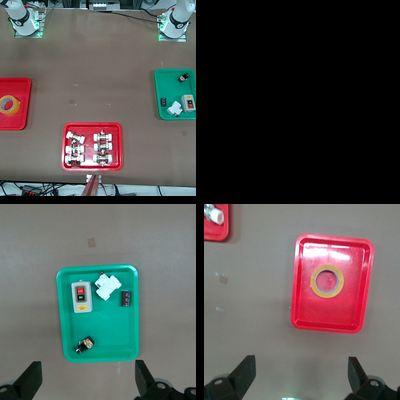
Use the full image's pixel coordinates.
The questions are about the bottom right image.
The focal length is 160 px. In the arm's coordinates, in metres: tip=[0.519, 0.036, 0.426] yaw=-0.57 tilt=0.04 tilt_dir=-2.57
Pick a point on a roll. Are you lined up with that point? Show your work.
Roll: pixel (327, 281)
Where the gripper would land: (311, 300)
Offset right in the picture ≈ 0.057 m
Offset up in the picture ≈ 0.072 m
Picture right, in the arm's axes = (cos(yaw), sin(yaw)) = (cos(-0.57), sin(-0.57)) = (0.842, -0.540)
Picture up, in the arm's axes = (-sin(yaw), cos(yaw)) = (0.540, 0.842)
Move = offset right · picture right + offset up · picture up = 0.057 · (0.842, -0.540) + 0.072 · (0.540, 0.842) = (0.087, 0.030) m
Target = tip + move = (0.519, 0.036) + (0.087, 0.030) = (0.606, 0.066) m
Distance to move = √(0.087² + 0.030²) = 0.092 m
Lined up (within 0.02 m)? 0.092 ≥ 0.02, so no
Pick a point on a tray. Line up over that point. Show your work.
Tray: pixel (305, 314)
Where the gripper would land: (311, 300)
Offset right in the picture ≈ -0.025 m
Offset up in the picture ≈ -0.053 m
Picture right, in the arm's axes = (cos(yaw), sin(yaw)) = (cos(-0.57), sin(-0.57)) = (0.842, -0.540)
Picture up, in the arm's axes = (-sin(yaw), cos(yaw)) = (0.540, 0.842)
Move = offset right · picture right + offset up · picture up = -0.025 · (0.842, -0.540) + (-0.053) · (0.540, 0.842) = (-0.050, -0.031) m
Target = tip + move = (0.519, 0.036) + (-0.050, -0.031) = (0.469, 0.005) m
Distance to move = √((-0.050)² + (-0.031)²) = 0.059 m
Lined up already (within 0.02 m)? 0.059 ≥ 0.02, so no
